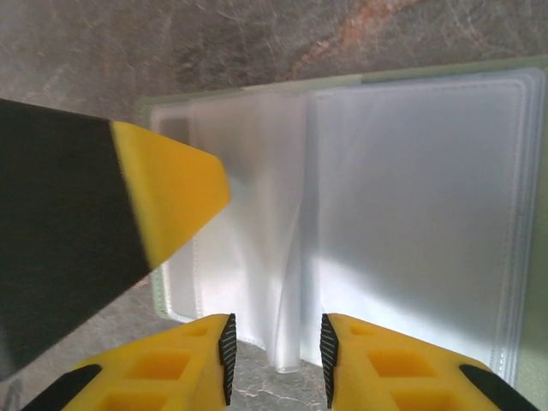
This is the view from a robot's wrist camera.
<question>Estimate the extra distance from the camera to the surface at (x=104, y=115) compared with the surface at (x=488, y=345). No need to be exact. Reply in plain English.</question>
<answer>My estimate is 3 inches.</answer>
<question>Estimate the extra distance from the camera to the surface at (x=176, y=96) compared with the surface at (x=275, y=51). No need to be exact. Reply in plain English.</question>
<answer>My estimate is 1 inch.</answer>
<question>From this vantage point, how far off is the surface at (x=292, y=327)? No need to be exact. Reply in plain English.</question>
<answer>It's about 5 inches away.</answer>
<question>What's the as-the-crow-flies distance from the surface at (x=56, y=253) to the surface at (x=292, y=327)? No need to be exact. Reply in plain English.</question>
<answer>Looks like 3 inches.</answer>
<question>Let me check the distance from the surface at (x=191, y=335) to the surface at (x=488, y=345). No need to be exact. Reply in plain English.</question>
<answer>It's about 3 inches.</answer>
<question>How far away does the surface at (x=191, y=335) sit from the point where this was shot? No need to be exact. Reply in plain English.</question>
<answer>Estimated at 3 inches.</answer>
